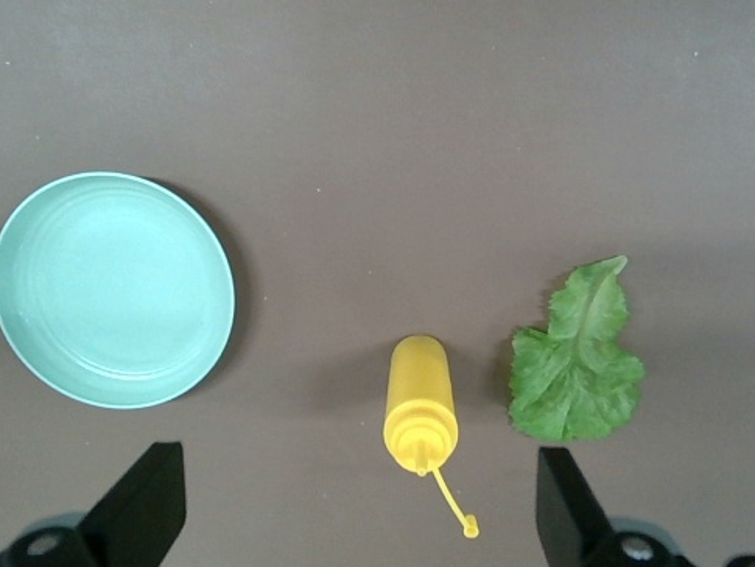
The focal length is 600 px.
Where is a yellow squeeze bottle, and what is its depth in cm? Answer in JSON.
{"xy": [421, 402], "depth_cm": 38.3}
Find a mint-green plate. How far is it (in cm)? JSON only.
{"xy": [112, 287], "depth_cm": 50.5}
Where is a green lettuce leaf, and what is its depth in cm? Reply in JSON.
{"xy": [575, 363], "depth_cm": 50.3}
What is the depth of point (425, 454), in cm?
36.7
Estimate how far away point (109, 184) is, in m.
0.48
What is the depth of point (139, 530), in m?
0.12
